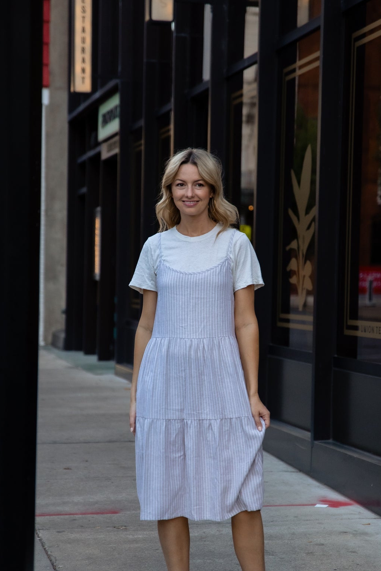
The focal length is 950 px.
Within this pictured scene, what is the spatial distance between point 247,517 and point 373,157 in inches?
147

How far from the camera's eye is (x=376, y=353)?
21.2 feet

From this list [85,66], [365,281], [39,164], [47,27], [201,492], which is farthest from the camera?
[47,27]

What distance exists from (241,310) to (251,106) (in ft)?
18.2

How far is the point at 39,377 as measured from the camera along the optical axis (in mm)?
14135

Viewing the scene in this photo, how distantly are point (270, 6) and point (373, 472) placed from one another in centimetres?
433

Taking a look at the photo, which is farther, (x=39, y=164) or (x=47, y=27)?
(x=47, y=27)

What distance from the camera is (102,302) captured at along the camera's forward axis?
17.0 meters

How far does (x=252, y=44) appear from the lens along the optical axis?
933 centimetres

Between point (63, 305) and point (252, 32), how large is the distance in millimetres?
12749

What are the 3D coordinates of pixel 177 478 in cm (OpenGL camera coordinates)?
(-5, -79, -386)

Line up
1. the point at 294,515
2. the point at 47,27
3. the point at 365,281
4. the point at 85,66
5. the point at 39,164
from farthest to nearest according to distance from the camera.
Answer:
the point at 47,27, the point at 85,66, the point at 365,281, the point at 294,515, the point at 39,164

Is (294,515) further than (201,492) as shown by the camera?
Yes

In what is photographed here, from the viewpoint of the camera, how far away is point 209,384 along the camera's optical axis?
151 inches

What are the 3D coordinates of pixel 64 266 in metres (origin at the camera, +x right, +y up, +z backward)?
(-2.81, 0.43, -21.12)

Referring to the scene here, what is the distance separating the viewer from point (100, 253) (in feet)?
56.2

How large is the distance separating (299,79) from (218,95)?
6.51 feet

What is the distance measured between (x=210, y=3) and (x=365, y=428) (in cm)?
520

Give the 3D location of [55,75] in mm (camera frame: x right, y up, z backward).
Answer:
(-3024, 4690, -21332)

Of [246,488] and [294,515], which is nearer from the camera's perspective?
[246,488]

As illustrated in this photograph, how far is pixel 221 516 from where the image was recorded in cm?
378

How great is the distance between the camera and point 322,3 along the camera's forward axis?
280 inches

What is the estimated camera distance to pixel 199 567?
4800mm
